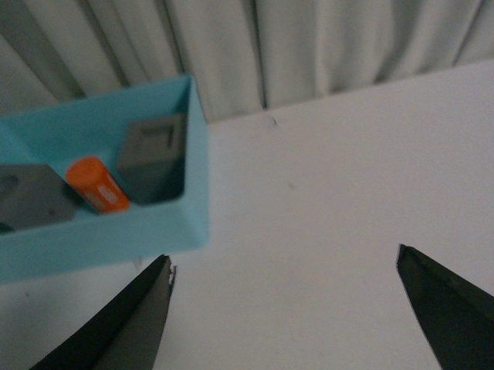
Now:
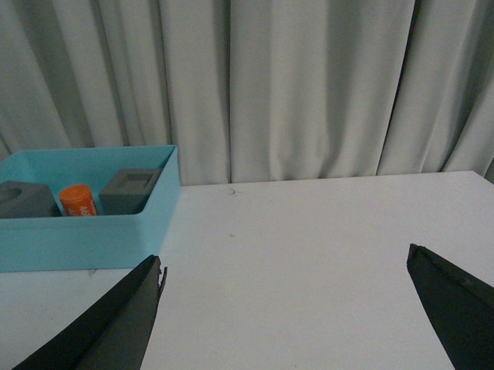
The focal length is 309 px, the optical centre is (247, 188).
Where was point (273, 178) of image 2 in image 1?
[319, 91]
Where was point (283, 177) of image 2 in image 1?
[331, 88]
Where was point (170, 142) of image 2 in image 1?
[181, 67]
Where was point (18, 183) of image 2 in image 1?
[11, 167]
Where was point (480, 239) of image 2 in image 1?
out of view
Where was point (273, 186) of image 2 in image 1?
[322, 105]
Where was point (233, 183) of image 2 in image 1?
[271, 109]
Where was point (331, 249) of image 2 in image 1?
[422, 185]
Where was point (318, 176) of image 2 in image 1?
[376, 79]
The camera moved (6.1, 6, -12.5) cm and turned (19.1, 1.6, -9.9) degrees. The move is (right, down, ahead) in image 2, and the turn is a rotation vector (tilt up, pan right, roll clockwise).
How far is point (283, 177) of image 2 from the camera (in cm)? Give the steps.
Match in image 1: (331, 88)
Lens distortion: small
With the camera's turn undone = (331, 88) rotated by (-19.1, -1.6, 9.9) degrees = (325, 208)
Parallax in x = 325 - 283 = 42 px
Pixels from centre = 325 - 247 = 78 px
Depth = (focal length * move right - pixels from centre * move ahead) / parallax = (309 * 6.1 - 78 * (-12.5)) / 42 = (1884.9 - (-975)) / 42 = 2859.9 / 42 = 68.1 cm
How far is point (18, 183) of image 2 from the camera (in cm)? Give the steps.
Match in image 1: (11, 167)
Lens distortion: small
With the camera's turn undone = (11, 167) rotated by (-19.1, -1.6, 9.9) degrees = (-7, 229)
Parallax in y = 229 - 183 = 46 px
Pixels from centre = 229 - 188 = 41 px
Depth = (focal length * move down - pixels from centre * move ahead) / parallax = (309 * 6 - 41 * (-12.5)) / 46 = (1854 - (-512.5)) / 46 = 2366.5 / 46 = 51.4 cm
